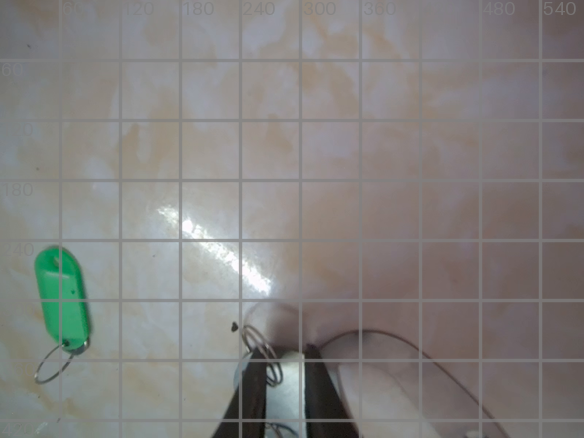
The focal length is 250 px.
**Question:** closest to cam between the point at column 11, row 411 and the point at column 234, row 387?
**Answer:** Depth-wise, of the point at column 11, row 411 and the point at column 234, row 387, the nearer is the point at column 234, row 387.

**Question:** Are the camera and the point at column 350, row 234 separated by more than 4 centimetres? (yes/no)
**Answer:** Yes.

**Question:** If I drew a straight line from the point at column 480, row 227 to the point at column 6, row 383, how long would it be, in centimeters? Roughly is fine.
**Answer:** Going straight from the point at column 480, row 227 to the point at column 6, row 383 covers 26 centimetres.

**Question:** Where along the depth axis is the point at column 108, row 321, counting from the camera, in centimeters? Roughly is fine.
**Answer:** The camera's distance to the point at column 108, row 321 comes out to 11 centimetres.

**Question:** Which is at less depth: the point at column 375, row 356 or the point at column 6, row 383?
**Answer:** Looking at the point at column 375, row 356 and the point at column 6, row 383, what sits nearer the lens is the point at column 375, row 356.

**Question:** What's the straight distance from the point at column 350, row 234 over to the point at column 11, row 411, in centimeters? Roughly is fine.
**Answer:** The point at column 350, row 234 and the point at column 11, row 411 are 24 centimetres apart.

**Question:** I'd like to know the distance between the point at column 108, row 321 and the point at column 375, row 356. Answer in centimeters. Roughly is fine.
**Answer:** The distance from the point at column 108, row 321 to the point at column 375, row 356 is 12 centimetres.

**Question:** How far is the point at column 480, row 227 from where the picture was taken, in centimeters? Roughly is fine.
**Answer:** The distance between the lens and the point at column 480, row 227 is 8 centimetres.

